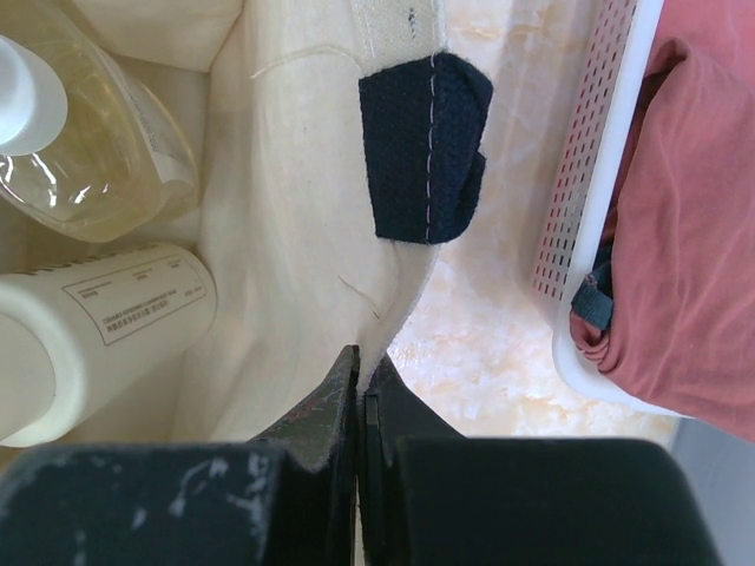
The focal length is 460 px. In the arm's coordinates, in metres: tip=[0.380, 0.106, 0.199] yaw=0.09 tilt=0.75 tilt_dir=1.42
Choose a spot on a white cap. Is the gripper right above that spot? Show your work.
White cap: pixel (32, 93)
Spot straight below the gripper: (312, 279)
Error right in the picture ≈ -0.088 m
Error up in the picture ≈ 0.072 m
Picture right, in the arm's axes = (cos(yaw), sin(yaw)) = (cos(0.09), sin(0.09)) = (0.996, 0.090)
Picture up, in the arm's axes = (-sin(yaw), cos(yaw)) = (-0.090, 0.996)
Move = error right × picture right + error up × picture up = -0.088 × (0.996, 0.090) + 0.072 × (-0.090, 0.996) = (-0.094, 0.064) m
Goal = tip + move = (0.380, 0.106) + (-0.094, 0.064) = (0.286, 0.170) m
Length of the move = √((-0.094)² + 0.064²) = 0.114 m
Lined up (within 0.02 m)? 0.114 ≥ 0.02, so no
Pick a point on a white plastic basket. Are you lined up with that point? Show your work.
White plastic basket: pixel (625, 22)
Spot straight below the gripper: (312, 279)
Error right in the picture ≈ 0.159 m
Error up in the picture ≈ 0.147 m
Picture right, in the arm's axes = (cos(yaw), sin(yaw)) = (cos(0.09), sin(0.09)) = (0.996, 0.090)
Picture up, in the arm's axes = (-sin(yaw), cos(yaw)) = (-0.090, 0.996)
Move = error right × picture right + error up × picture up = 0.159 × (0.996, 0.090) + 0.147 × (-0.090, 0.996) = (0.145, 0.161) m
Goal = tip + move = (0.380, 0.106) + (0.145, 0.161) = (0.525, 0.267) m
Length of the move = √(0.145² + 0.161²) = 0.217 m
Lined up (within 0.02 m)? 0.217 ≥ 0.02, so no
